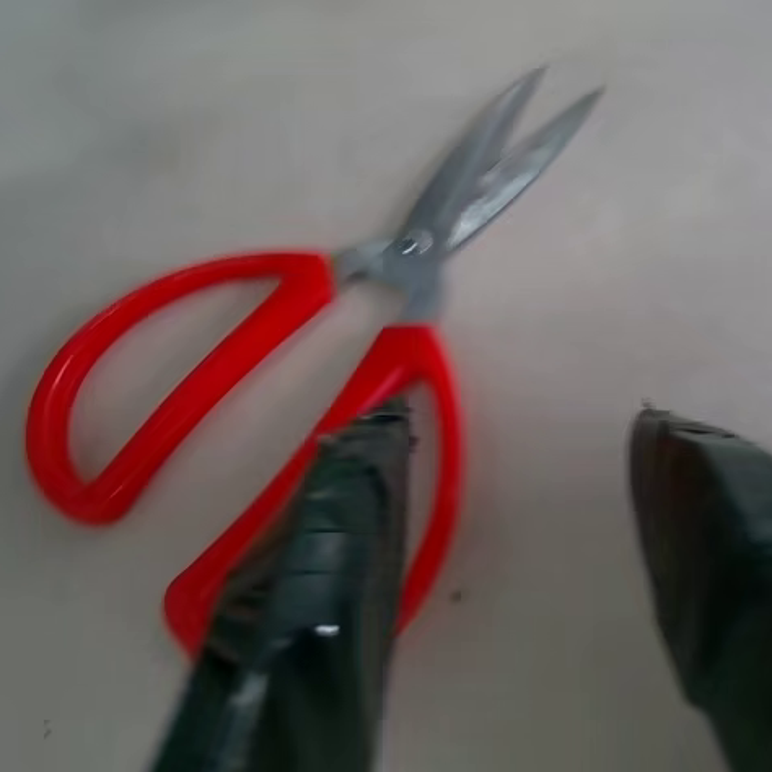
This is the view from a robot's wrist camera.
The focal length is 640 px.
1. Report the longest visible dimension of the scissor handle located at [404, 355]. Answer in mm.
71 mm
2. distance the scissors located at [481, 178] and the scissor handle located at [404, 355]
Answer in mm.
53 mm
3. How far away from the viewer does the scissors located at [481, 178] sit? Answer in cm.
16.0 cm
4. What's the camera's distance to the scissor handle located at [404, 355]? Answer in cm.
14.0 cm
